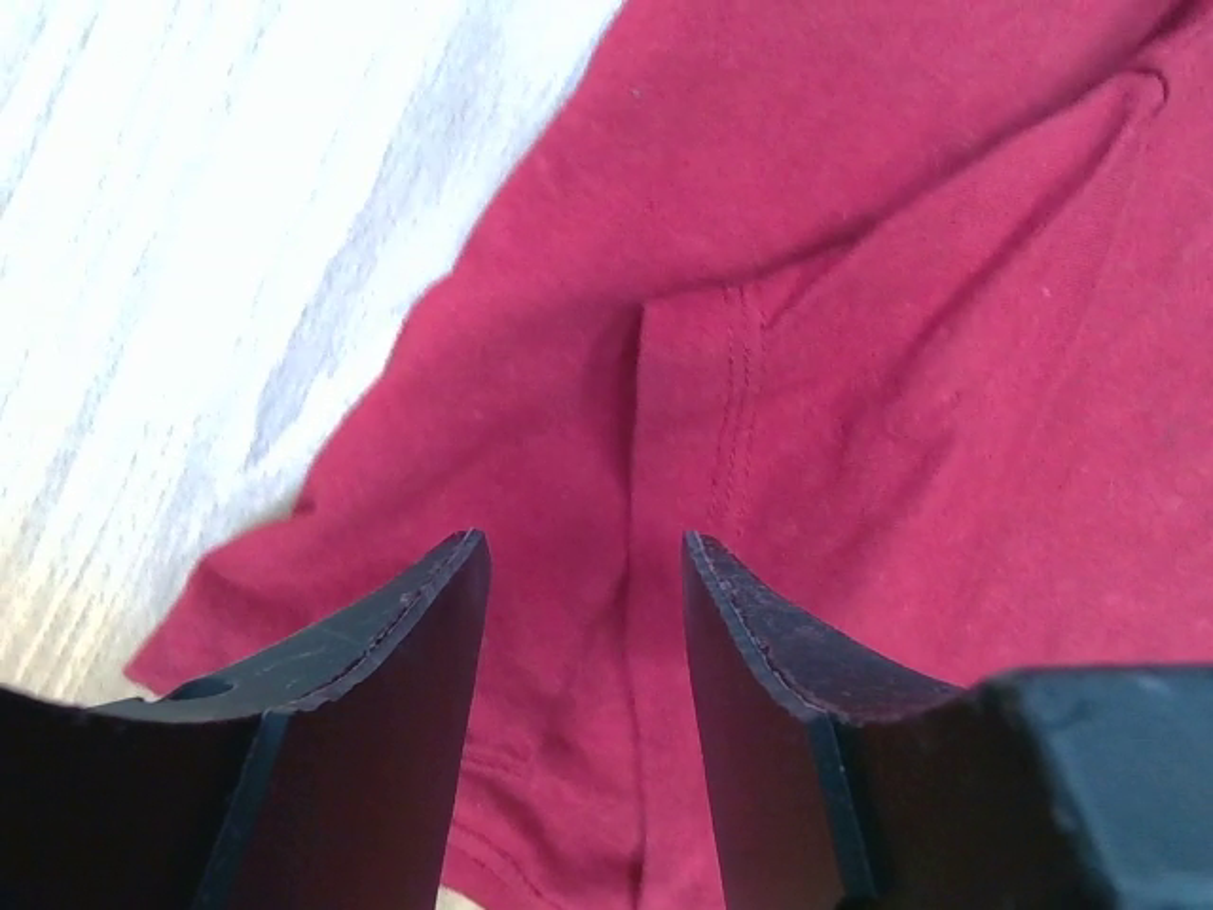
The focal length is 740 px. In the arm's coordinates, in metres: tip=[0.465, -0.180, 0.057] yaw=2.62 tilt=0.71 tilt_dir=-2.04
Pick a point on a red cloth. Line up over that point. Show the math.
Red cloth: pixel (834, 344)
Going straight down, the gripper lands at: (593, 510)
Error right in the image ~ 0.052 m
Error up in the image ~ 0.039 m
Image right, in the arm's axes = (cos(yaw), sin(yaw)) = (cos(2.62), sin(2.62)) = (-0.867, 0.498)
Image up, in the arm's axes = (-sin(yaw), cos(yaw)) = (-0.498, -0.867)
Move = error right * image right + error up * image up = 0.052 * (-0.867, 0.498) + 0.039 * (-0.498, -0.867) = (-0.065, -0.008) m
Target = tip + move = (0.465, -0.180) + (-0.065, -0.008) = (0.400, -0.188) m
Length of the move = sqrt((-0.065)**2 + (-0.008)**2) = 0.065 m
Lined up already (within 0.02 m)? 0.065 >= 0.02, so no
